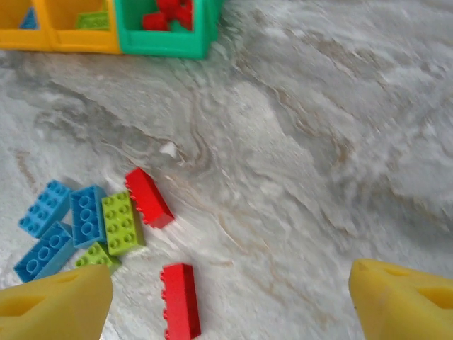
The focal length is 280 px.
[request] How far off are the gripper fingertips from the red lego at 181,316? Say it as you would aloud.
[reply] seventeen centimetres
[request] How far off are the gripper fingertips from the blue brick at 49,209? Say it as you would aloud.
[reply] thirty centimetres
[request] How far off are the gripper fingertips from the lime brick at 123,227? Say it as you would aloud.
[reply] twenty-two centimetres
